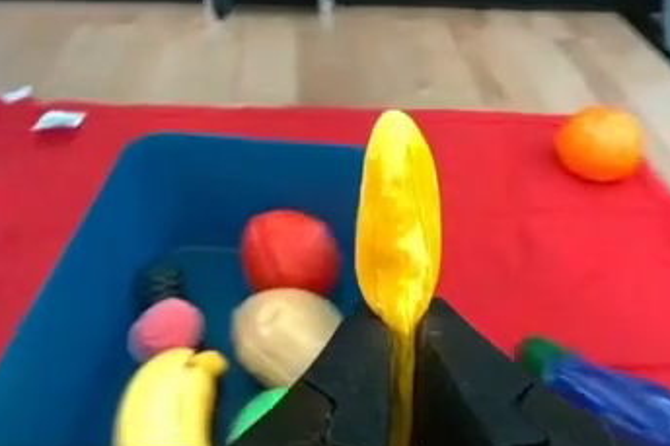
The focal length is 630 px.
Input: How far should the jaws open to grab the orange fruit located at (600, 133)?
Output: Somewhere near 50 millimeters.
Input: How distant is the orange fruit located at (600, 133) from the toy located at (164, 417)?
Output: Around 304 millimeters, point to point.
